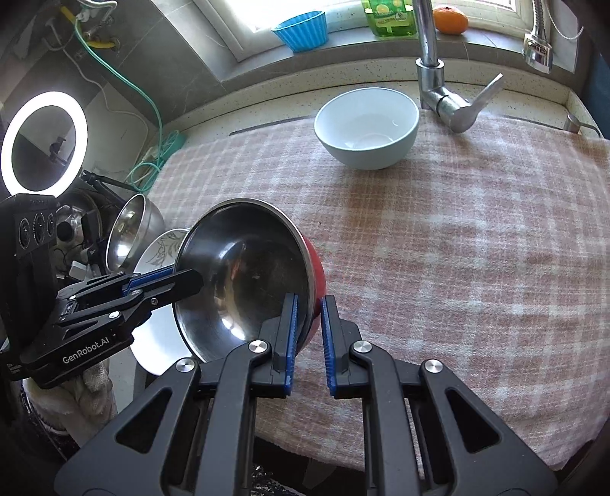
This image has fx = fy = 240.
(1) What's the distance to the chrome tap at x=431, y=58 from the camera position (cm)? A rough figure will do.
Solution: 18 centimetres
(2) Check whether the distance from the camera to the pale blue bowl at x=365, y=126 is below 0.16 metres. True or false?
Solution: False
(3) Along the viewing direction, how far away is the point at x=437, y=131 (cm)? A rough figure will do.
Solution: 24 centimetres
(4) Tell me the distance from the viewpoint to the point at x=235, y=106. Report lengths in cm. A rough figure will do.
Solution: 50 centimetres
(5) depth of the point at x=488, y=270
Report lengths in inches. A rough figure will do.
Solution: 6 inches
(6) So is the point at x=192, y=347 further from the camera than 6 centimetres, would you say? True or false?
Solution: True
